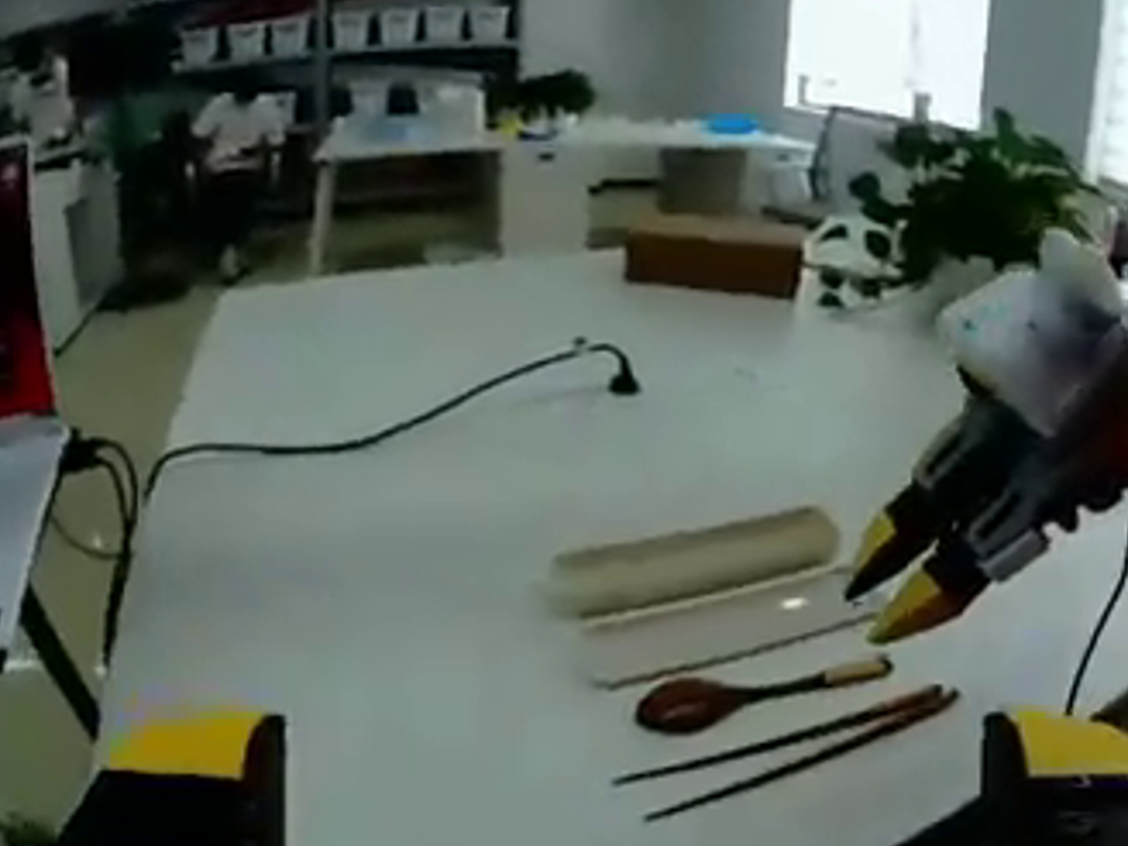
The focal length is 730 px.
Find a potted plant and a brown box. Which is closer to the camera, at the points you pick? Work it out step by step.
Potted plant: pixel (974, 211), depth ~ 108.2 cm
Brown box: pixel (699, 252), depth ~ 121.2 cm
Depths: 108.2 < 121.2
Closer to the camera: potted plant
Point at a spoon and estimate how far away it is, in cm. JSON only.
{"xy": [682, 706], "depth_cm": 43.3}
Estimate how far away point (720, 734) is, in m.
0.42
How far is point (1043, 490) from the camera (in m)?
0.29
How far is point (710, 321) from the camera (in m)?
1.09
